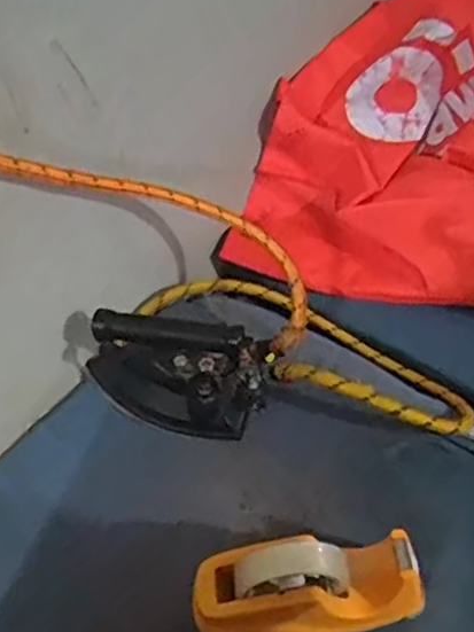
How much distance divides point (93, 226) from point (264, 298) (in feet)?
0.800

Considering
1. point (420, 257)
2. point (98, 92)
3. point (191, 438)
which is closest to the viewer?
point (98, 92)

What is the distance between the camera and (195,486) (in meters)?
0.754

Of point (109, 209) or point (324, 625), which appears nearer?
point (324, 625)

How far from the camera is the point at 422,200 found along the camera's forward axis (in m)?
0.925

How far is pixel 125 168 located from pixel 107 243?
3.33 inches

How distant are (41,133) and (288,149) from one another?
14.36 inches

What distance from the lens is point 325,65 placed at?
0.938m

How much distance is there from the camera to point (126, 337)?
2.556ft

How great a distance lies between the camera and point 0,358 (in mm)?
751

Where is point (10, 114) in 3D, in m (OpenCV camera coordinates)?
(-0.189, -0.168, 0.639)

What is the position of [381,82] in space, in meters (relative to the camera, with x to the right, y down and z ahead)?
(0.186, -0.299, 0.954)

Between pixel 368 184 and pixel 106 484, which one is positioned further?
pixel 368 184

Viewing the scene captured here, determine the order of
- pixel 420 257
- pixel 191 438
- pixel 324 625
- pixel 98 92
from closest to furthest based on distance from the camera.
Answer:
pixel 324 625 → pixel 98 92 → pixel 191 438 → pixel 420 257

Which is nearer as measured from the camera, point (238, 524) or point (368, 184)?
point (238, 524)

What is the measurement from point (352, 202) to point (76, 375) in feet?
1.370

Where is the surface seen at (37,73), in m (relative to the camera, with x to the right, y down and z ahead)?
(-0.168, -0.203, 0.645)

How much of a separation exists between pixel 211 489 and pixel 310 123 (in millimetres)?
468

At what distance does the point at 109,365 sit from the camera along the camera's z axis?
82.6 cm

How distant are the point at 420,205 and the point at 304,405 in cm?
31.0

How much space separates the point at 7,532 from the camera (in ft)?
2.471

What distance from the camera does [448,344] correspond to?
92.5 centimetres

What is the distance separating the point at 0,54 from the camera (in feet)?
1.999
